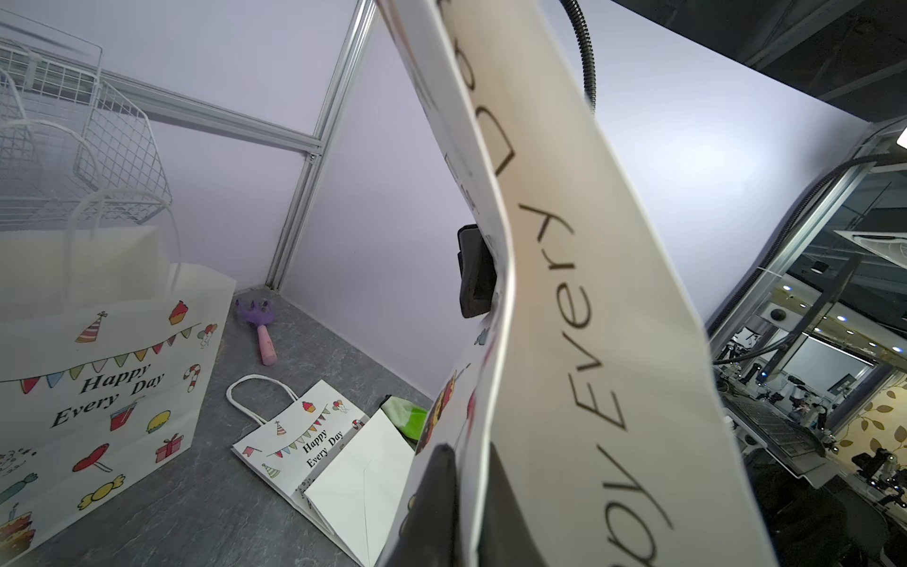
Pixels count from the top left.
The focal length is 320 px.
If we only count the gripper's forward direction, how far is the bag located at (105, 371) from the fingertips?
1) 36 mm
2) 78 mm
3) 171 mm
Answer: 3
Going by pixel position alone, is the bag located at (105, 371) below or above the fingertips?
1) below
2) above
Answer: 2
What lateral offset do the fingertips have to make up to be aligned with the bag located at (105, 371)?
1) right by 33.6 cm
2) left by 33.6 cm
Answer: 2
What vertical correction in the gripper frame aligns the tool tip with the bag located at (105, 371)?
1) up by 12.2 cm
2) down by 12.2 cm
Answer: 2
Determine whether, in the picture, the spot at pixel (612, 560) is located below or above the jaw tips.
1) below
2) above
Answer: 1
